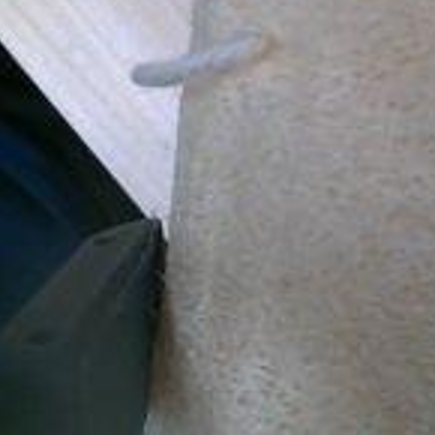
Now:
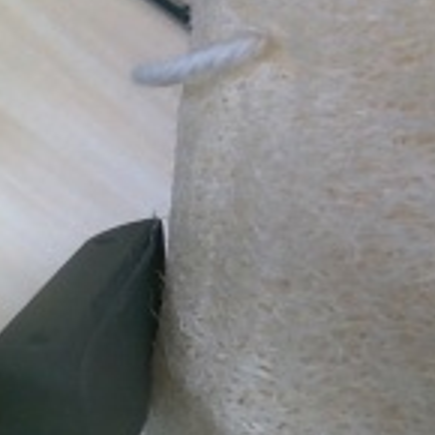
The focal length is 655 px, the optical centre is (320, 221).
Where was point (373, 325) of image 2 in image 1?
moved
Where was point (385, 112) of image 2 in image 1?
moved
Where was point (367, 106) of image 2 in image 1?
moved
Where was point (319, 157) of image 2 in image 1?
moved
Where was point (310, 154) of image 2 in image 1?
moved
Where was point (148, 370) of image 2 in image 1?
on the gripper
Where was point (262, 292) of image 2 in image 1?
moved
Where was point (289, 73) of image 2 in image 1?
moved
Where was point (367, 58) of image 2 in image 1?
moved
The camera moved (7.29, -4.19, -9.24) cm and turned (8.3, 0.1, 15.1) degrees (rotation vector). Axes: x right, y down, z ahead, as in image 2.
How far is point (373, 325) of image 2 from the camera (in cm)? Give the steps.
In image 1: it moved, so can't triangulate
Estimated depth ≈ 6.2 cm
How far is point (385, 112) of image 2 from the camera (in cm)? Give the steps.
In image 1: it moved, so can't triangulate
Estimated depth ≈ 6.0 cm
